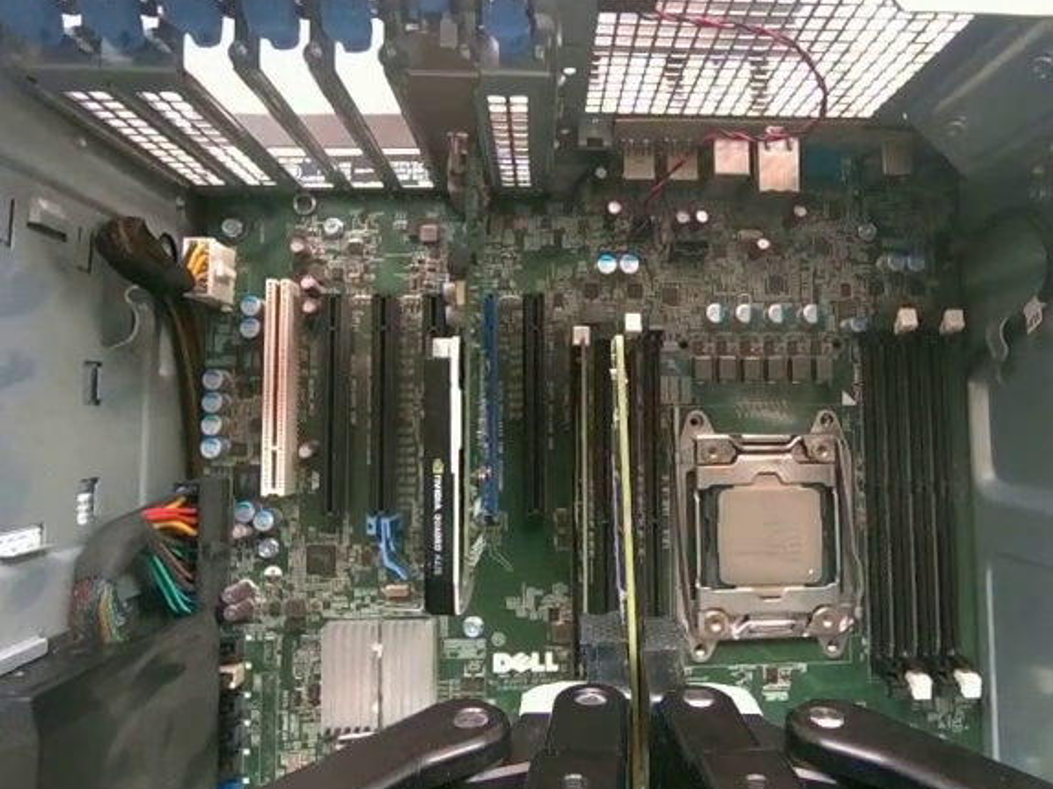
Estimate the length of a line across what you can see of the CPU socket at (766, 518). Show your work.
True size ≈ 8.2 cm
Edges: (764, 435), (769, 637)
Size in the image = √((769 - 764)² + (637 - 435)²) = 202 px
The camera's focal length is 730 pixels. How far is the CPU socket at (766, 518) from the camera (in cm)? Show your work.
Depth = focal length · true size / size in the image = 730 · 8.2 / 202 = 29.6 cm
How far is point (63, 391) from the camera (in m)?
0.222
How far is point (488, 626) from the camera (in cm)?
29.6
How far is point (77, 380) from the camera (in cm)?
22.9
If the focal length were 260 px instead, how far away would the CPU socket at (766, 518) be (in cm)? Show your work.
Depth = focal length · true size / size in the image = 260 · 8.2 / 202 = 10.6 cm
